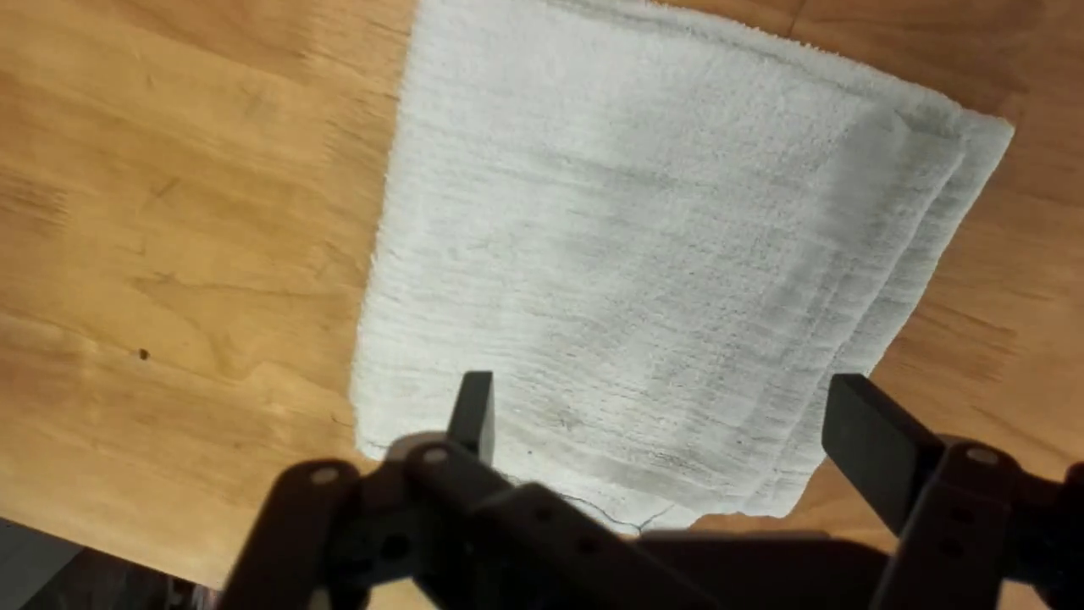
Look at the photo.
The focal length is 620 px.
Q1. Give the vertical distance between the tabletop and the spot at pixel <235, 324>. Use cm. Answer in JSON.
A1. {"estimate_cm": 0.0}

